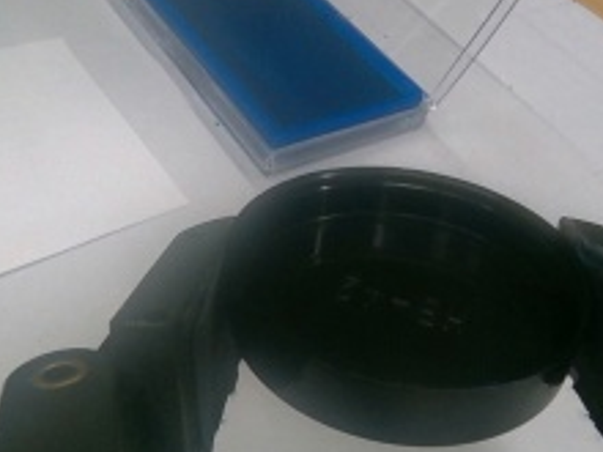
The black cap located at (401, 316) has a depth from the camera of 8 centimeters.
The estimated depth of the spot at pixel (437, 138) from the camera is 27 centimeters.
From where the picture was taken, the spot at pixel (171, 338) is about 6 centimeters away.
